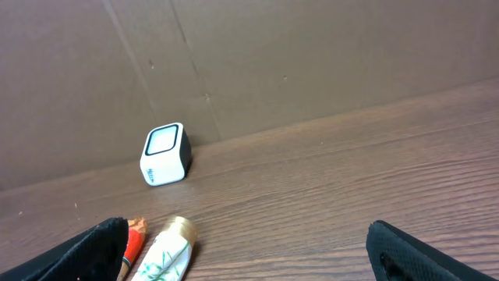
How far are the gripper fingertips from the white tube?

23.6 cm

